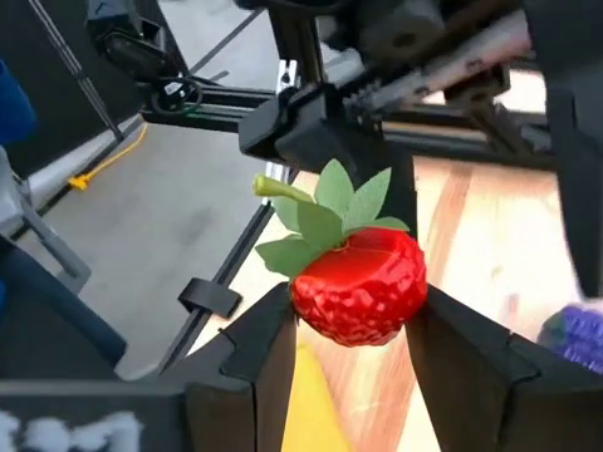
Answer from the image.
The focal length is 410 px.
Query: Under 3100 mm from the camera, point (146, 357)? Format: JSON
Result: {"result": true}
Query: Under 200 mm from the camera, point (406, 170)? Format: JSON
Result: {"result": true}
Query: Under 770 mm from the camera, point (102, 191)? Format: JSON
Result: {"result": false}
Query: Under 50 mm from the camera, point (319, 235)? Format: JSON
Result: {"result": false}
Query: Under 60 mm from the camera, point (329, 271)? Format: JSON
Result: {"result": false}
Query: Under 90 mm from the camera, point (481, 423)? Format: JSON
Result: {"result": true}
